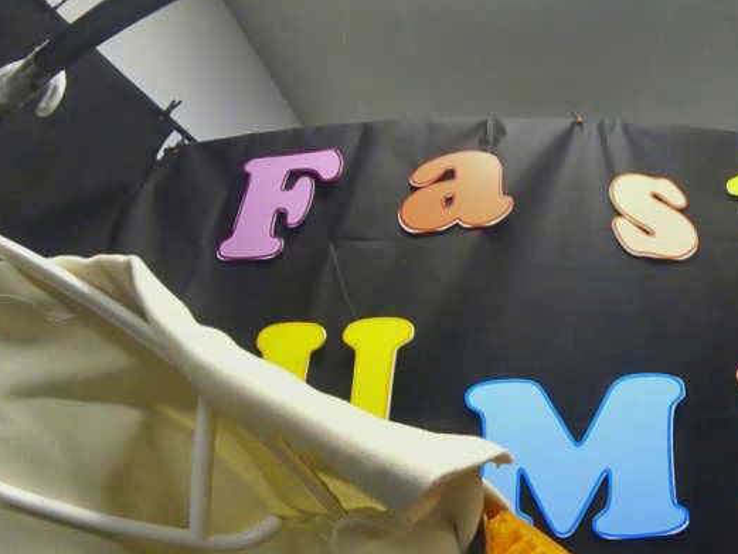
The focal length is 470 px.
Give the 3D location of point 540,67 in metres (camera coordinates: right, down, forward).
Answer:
(0.786, -1.210, 1.920)

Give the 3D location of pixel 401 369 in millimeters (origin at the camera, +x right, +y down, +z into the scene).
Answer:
(48, 161, 686)

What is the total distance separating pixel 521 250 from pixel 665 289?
261 mm

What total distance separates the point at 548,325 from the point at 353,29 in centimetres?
208.1

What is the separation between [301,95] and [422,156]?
1.92 m

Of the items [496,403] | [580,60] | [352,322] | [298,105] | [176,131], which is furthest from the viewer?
[298,105]

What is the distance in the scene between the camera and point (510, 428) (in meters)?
0.57

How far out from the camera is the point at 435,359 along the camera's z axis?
0.68 meters

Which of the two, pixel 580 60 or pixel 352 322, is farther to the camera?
pixel 580 60

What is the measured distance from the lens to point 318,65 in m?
2.30

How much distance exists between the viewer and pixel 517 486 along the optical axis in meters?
0.52

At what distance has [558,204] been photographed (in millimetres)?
793

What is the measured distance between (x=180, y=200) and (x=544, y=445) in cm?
108.3

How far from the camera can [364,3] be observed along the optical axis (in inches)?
72.57

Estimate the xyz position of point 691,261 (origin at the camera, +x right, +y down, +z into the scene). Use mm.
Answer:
(546, -40, 632)

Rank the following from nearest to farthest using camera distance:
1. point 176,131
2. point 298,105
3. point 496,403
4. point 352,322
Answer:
point 496,403 → point 352,322 → point 176,131 → point 298,105

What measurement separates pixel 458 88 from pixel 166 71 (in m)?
1.50

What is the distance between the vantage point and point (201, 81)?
198.6 centimetres

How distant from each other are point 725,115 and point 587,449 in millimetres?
2325

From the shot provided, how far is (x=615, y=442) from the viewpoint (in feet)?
1.66

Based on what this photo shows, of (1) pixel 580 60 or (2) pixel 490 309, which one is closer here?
(2) pixel 490 309

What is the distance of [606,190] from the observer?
30.79 inches

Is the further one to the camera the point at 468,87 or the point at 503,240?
the point at 468,87
